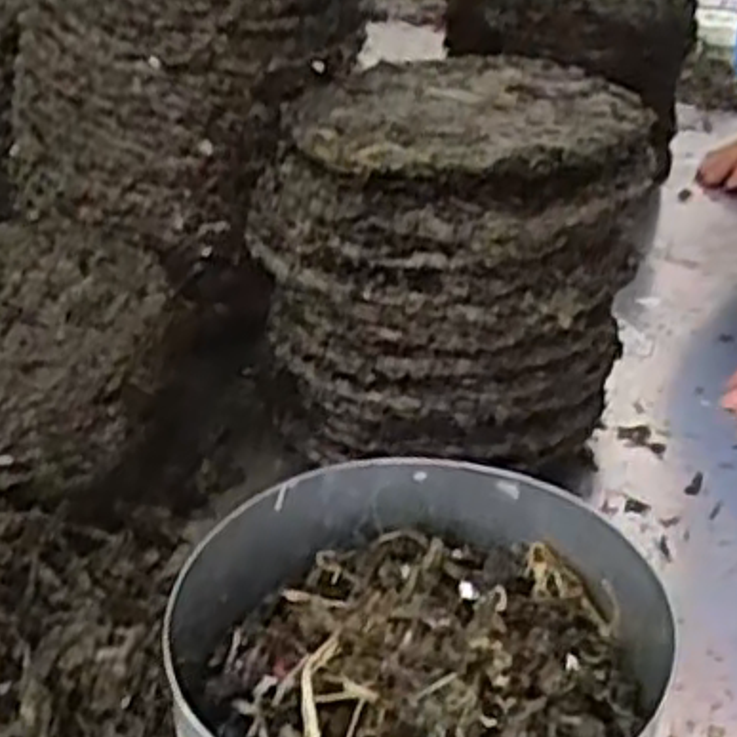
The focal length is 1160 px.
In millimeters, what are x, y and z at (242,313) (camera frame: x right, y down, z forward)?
(-85, -37, 795)

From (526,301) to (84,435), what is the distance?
240mm

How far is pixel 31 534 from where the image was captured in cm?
55.4

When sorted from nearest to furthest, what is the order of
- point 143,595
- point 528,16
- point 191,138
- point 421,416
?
1. point 143,595
2. point 421,416
3. point 191,138
4. point 528,16

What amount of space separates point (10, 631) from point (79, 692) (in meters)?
0.04

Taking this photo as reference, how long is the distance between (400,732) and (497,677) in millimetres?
52

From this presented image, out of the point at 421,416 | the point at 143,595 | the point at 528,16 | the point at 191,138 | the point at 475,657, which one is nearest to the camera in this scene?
the point at 475,657

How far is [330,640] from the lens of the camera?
1.623 ft

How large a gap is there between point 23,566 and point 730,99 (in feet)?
3.82

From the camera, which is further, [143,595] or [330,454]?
[330,454]

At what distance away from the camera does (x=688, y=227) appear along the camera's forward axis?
3.516 ft

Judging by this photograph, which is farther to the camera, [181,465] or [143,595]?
[181,465]

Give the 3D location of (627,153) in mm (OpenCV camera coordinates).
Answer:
(144, -120, 646)

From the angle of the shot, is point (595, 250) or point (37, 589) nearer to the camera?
point (37, 589)

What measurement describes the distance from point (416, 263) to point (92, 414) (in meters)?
0.18

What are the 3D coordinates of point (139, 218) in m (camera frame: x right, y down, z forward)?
(-0.142, -0.094, 0.737)

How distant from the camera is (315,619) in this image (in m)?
0.51

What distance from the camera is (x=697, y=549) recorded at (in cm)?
63.7

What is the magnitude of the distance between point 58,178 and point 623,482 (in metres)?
0.40

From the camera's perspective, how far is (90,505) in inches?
24.64

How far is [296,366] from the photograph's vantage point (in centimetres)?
66.6

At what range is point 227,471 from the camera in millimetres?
678

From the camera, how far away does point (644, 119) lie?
2.226 feet
